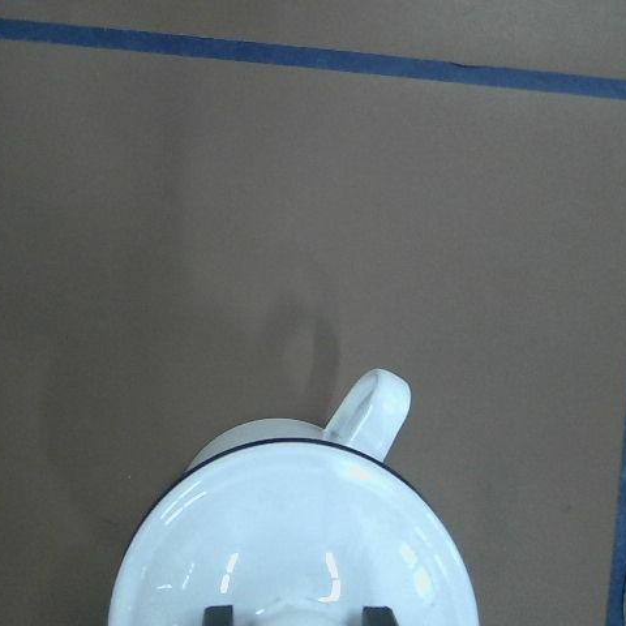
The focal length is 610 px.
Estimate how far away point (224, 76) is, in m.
0.29
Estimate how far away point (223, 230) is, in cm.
28.7
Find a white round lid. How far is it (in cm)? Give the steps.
Location: (283, 528)
Edge pixels: (137, 532), (446, 532)
Size in pixels = 446 − 137 = 309 px
True size ≈ 8.7 cm
Depth = focal length × true size ÷ size in pixels = 610 × 8.7 ÷ 309 = 17.2 cm
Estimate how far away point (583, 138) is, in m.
0.29
